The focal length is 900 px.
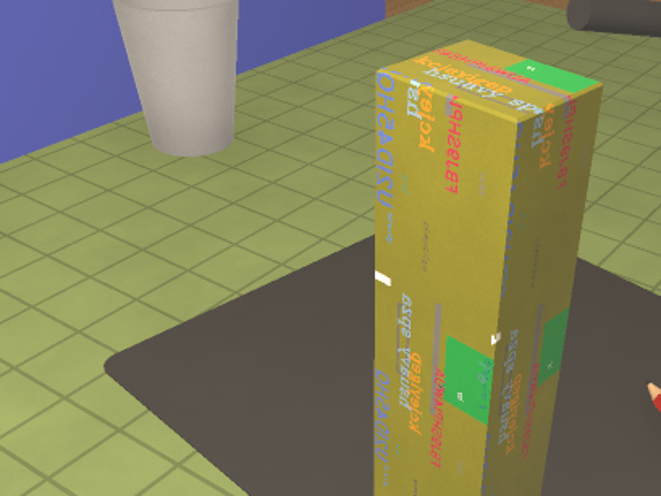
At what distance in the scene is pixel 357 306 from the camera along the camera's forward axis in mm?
478

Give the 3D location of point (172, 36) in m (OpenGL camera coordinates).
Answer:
(-0.096, 0.130, -0.587)

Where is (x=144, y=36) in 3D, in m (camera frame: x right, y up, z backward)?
(-0.114, 0.130, -0.591)

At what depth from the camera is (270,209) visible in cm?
57.3

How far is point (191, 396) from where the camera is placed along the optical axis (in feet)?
1.374

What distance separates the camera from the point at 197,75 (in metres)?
0.605

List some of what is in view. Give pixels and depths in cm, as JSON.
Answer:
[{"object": "box", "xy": [471, 309], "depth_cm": 24.1}, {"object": "cup", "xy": [183, 58], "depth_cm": 59.6}]

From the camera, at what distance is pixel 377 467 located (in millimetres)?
306

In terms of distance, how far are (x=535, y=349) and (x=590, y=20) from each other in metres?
0.338

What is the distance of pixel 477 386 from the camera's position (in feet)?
0.824

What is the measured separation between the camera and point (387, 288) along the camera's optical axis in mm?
265

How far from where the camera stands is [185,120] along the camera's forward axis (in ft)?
2.042
